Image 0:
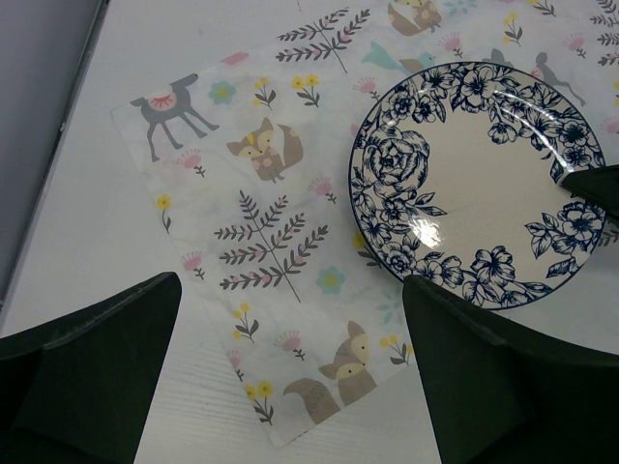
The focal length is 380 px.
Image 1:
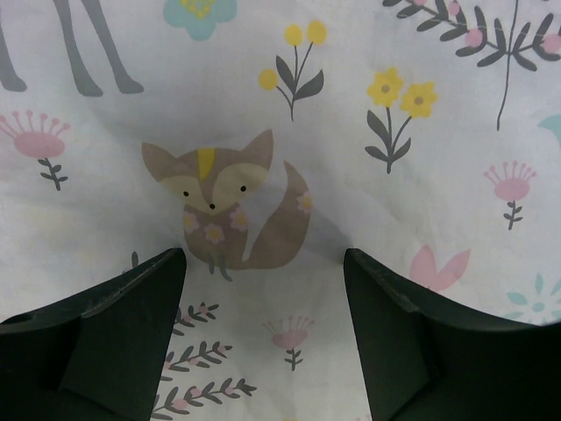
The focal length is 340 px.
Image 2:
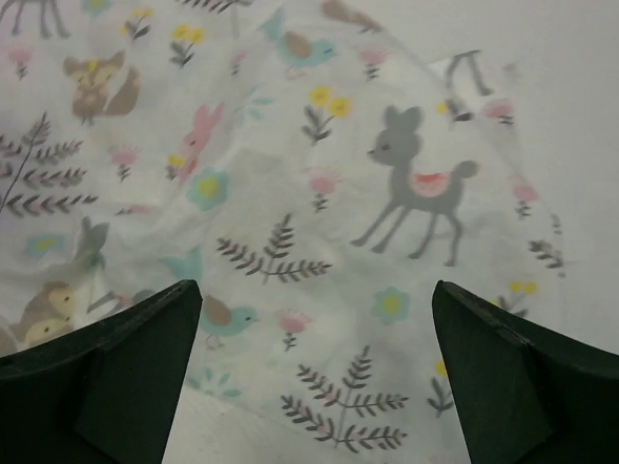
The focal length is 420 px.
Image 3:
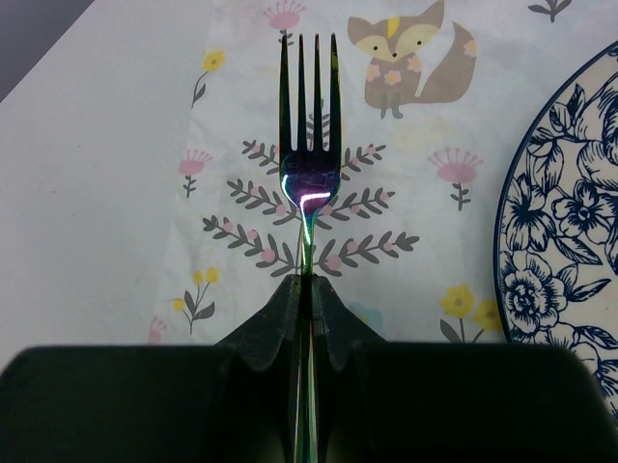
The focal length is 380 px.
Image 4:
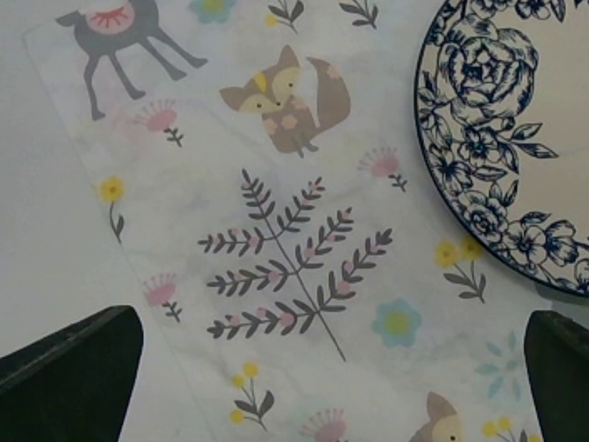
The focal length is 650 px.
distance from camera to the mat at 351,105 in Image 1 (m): 0.13
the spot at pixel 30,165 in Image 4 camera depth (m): 0.38
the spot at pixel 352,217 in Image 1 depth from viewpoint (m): 0.15
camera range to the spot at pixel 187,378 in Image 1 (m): 0.17
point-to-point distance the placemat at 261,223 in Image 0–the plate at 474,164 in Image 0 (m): 0.20
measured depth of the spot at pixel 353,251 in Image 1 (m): 0.14
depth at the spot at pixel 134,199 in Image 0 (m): 0.35
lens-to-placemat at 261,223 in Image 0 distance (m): 0.35
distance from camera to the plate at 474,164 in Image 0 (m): 0.34
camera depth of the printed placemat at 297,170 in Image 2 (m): 0.31
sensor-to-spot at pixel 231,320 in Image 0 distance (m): 0.34
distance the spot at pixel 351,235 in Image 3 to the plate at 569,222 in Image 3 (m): 0.09
